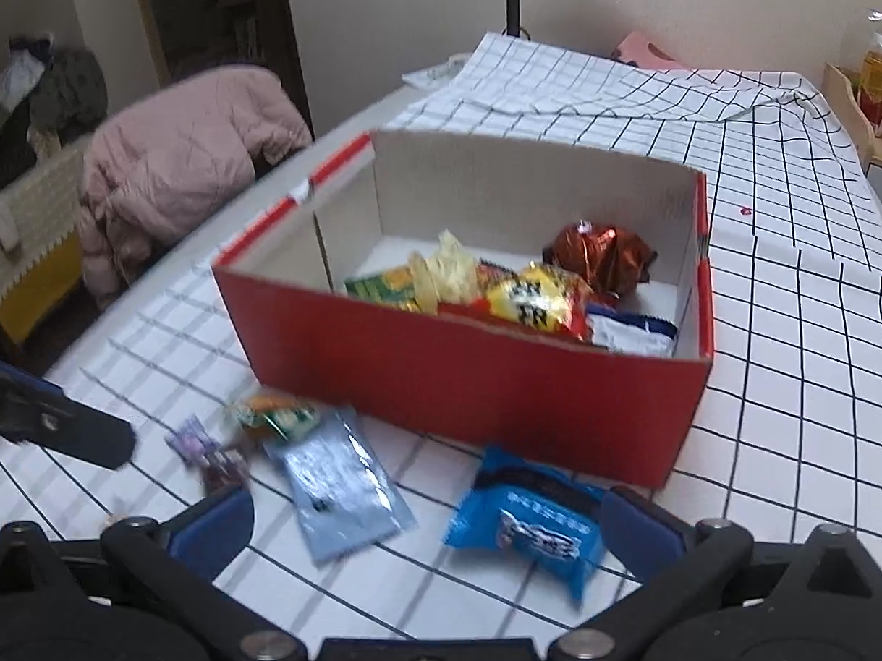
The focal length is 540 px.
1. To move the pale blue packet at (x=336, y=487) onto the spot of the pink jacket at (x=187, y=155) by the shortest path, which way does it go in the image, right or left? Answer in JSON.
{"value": "left"}
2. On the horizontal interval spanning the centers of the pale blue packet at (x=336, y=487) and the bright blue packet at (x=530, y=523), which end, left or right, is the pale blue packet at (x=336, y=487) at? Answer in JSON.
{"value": "left"}
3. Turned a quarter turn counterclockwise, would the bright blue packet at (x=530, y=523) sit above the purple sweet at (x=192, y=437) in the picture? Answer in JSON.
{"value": "yes"}
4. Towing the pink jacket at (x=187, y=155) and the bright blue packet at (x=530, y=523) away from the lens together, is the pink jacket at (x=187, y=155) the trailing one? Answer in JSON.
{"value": "no"}
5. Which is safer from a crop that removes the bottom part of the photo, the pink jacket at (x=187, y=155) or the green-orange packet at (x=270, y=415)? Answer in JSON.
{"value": "the pink jacket"}
